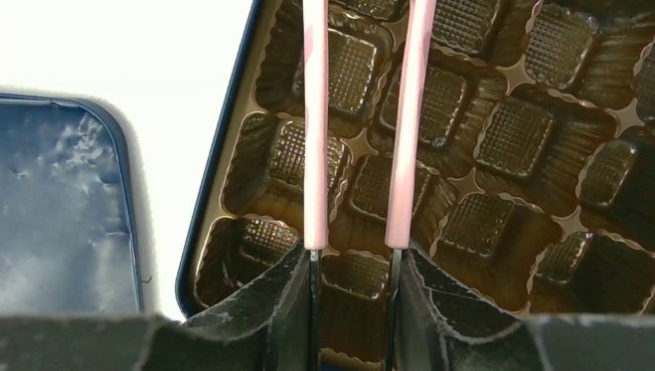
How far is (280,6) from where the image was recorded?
0.482 feet

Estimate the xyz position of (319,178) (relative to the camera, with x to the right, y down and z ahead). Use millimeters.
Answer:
(-2, -2, 117)

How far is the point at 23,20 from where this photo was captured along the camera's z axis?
21.2cm

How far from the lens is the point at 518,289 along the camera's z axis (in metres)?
0.174

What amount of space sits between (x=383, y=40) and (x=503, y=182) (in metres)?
0.082

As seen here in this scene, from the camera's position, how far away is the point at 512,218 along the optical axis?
198 mm

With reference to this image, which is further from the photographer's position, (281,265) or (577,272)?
(577,272)

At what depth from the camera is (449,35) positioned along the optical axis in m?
0.186

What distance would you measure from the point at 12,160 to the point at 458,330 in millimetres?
245

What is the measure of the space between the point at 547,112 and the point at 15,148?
25.9 cm

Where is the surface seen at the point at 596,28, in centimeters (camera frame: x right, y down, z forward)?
(11.7, -6.8, 17.7)

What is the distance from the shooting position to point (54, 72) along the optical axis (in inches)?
8.55

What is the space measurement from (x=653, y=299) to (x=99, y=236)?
25.7 centimetres

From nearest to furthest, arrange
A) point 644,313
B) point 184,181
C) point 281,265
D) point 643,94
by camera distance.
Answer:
point 281,265 < point 644,313 < point 643,94 < point 184,181

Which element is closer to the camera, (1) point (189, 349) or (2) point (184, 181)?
(1) point (189, 349)

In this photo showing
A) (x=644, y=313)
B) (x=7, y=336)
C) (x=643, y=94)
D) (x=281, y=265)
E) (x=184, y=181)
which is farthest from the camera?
(x=184, y=181)

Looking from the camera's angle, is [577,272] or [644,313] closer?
[644,313]

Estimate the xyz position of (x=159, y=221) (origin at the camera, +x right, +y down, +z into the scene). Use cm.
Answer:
(-8.7, 1.9, 23.0)

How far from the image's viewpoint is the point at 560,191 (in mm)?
166

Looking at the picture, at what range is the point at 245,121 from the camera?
158 millimetres

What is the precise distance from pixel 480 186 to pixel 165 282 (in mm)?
174

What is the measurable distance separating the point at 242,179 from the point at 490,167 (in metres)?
0.113

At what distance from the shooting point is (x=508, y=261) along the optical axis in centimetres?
19.1
